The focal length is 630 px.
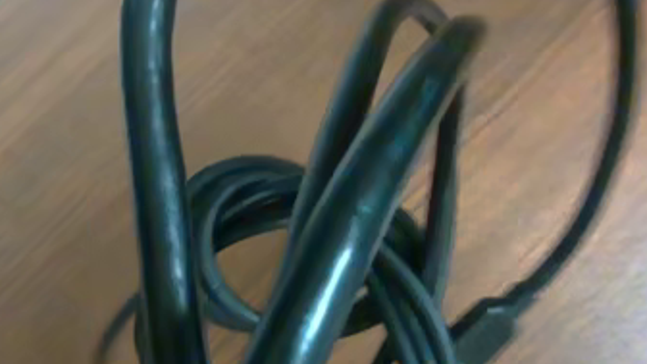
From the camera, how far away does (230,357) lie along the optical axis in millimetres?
388

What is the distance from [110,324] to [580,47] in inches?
14.71

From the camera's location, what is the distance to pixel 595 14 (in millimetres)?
480

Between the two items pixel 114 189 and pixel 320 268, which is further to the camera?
pixel 114 189

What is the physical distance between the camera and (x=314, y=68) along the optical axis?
1.576ft

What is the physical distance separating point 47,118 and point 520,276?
0.367 m

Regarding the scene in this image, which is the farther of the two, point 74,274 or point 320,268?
point 74,274

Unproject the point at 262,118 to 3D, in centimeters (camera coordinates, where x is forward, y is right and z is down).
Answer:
(46.5, -4.6, -4.7)

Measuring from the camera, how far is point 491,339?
38.5cm

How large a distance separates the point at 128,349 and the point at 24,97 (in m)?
0.240

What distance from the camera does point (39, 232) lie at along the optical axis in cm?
43.8

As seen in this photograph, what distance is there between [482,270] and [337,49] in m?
0.195

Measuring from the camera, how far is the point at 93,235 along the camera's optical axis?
433 mm

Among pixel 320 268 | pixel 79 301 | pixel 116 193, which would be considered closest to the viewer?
pixel 320 268

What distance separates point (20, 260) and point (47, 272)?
0.025 m

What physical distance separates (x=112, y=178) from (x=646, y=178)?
1.163 feet

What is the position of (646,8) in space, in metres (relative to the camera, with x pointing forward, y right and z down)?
(0.479, 0.217, -0.118)

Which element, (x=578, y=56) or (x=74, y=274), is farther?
(x=578, y=56)

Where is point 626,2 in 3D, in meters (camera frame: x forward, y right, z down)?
(0.482, 0.206, -0.123)

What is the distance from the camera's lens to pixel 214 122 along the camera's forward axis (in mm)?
467

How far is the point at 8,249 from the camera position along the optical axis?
1.421ft

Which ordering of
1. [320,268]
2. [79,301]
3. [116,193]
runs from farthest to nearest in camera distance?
1. [116,193]
2. [79,301]
3. [320,268]

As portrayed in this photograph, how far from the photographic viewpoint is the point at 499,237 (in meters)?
0.413
